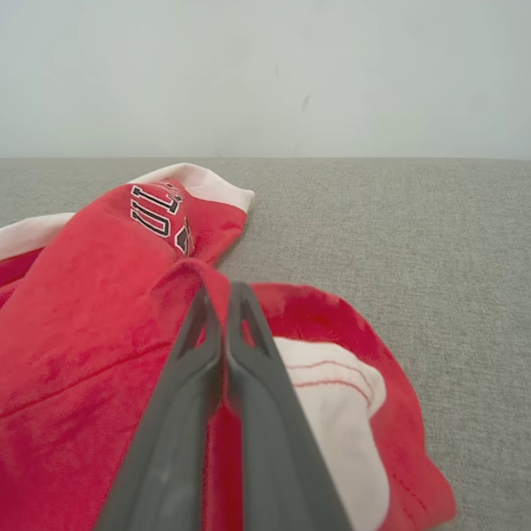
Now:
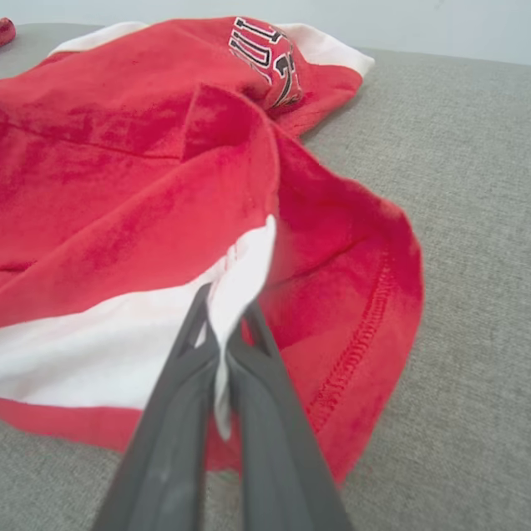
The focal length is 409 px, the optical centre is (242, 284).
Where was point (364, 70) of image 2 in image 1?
[247, 205]
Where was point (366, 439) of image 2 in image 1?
out of view
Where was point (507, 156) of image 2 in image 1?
[387, 274]
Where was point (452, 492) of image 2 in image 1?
out of view
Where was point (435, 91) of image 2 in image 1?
[313, 208]
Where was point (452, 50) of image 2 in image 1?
[323, 139]
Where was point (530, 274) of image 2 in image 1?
[432, 409]
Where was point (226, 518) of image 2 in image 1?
out of view
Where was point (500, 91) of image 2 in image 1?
[369, 199]
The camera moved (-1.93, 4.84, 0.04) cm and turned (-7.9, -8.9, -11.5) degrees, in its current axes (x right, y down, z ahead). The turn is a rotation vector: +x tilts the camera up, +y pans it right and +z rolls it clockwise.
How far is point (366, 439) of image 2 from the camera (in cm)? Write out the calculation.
Match in image 1: out of view, so can't triangulate
Estimated depth ≈ 12.6 cm
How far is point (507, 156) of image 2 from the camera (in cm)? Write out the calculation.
Match in image 1: (387, 274)
Lens distortion: small
Corrected for the turn = (387, 274) rotated by (7.9, 8.9, 11.5) degrees = (469, 253)
Shift in y = 253 - 156 = 97 px
Pixels from centre = 253 - 284 = -31 px
Depth = (focal length × move down - pixels from centre × move ahead) / shift = (409 × 4.84 - (-31) × 0.04) / 97 = (1979.56 - (-1.24)) / 97 = 1980.8 / 97 = 20.4 cm
